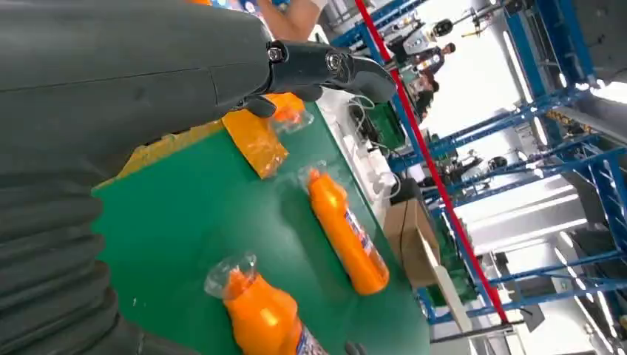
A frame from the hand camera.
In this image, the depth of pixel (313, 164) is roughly 74.0 cm.
